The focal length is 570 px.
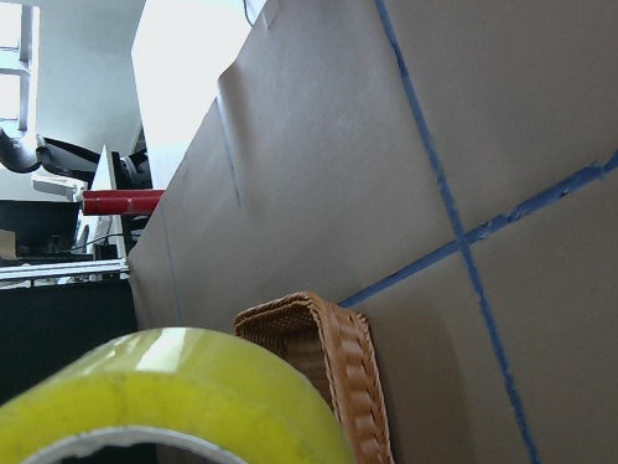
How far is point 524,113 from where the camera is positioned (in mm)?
402

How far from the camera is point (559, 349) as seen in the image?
0.387 meters

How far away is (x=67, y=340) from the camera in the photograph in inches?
55.95

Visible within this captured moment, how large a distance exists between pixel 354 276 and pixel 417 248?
4.14 inches

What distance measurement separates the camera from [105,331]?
57.81 inches

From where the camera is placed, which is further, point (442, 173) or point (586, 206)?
point (442, 173)

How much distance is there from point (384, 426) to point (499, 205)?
0.824 feet

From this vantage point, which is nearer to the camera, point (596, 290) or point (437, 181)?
point (596, 290)

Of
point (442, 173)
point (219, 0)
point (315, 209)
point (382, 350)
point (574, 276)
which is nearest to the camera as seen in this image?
point (574, 276)

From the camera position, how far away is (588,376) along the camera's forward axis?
0.369 meters

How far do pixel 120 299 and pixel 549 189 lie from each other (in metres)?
1.325

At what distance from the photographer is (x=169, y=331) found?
0.141 meters

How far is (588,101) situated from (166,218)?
97.1 cm

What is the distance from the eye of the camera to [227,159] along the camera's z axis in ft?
2.917

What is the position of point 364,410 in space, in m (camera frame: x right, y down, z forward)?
(0.052, 0.166, 0.535)

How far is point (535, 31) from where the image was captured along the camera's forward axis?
1.280 ft

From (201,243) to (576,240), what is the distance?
74.4 centimetres

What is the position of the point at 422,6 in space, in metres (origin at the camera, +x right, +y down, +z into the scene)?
(0.095, -0.188, 0.484)

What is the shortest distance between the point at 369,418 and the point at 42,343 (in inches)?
44.22

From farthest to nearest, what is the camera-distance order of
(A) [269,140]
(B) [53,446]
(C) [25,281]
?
(C) [25,281], (A) [269,140], (B) [53,446]

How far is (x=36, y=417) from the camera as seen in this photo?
4.49 inches

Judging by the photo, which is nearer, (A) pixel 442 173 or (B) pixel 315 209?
(A) pixel 442 173

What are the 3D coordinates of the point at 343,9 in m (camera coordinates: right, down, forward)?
(0.035, -0.226, 0.586)
